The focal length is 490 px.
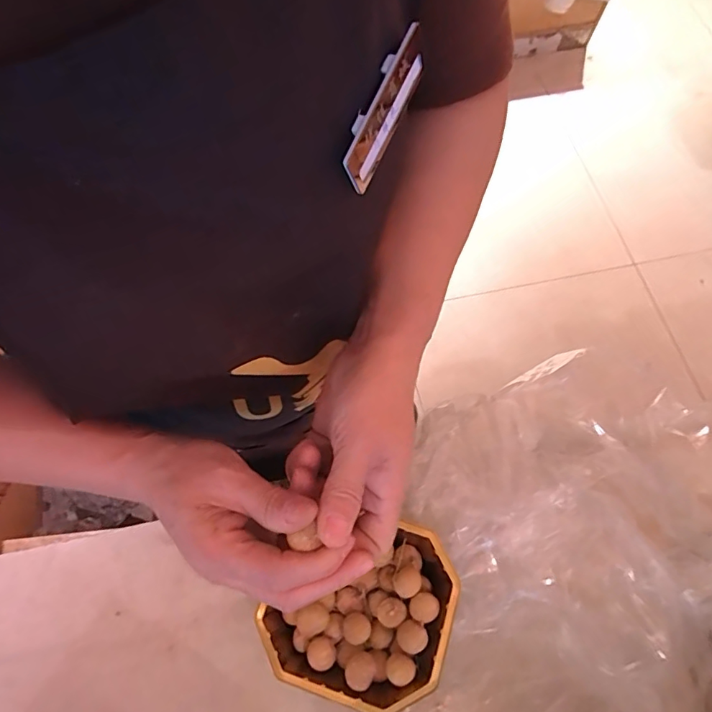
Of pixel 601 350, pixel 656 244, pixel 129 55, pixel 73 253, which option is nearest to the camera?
pixel 129 55

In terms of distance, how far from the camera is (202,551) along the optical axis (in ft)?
0.81

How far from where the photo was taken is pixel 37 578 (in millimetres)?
454

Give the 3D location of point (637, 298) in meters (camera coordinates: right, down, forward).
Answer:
(0.861, -0.177, 1.497)

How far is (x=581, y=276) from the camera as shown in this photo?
5.133ft

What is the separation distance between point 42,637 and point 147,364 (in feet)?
1.17

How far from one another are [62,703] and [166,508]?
0.995 feet

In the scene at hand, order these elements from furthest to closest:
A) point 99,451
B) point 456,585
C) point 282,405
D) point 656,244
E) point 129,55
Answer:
point 656,244 → point 456,585 → point 282,405 → point 99,451 → point 129,55

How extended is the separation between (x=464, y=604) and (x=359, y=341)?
0.28 metres

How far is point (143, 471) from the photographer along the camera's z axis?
0.925ft

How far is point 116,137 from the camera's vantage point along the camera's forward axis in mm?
172

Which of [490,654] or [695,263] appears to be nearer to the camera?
[490,654]

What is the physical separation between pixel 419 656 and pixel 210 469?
27.2 cm

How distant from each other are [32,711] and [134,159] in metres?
0.48

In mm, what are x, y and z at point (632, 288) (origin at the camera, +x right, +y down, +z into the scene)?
(853, -207, 1510)

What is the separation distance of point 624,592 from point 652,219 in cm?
161.5

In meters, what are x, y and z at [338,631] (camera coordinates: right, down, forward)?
(-0.015, 0.237, 0.420)

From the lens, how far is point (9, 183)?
17.1 centimetres

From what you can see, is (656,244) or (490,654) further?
(656,244)

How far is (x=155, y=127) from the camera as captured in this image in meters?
0.17

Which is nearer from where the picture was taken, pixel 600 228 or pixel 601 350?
pixel 601 350

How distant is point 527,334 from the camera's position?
4.792 ft

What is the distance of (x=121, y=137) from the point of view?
0.567ft
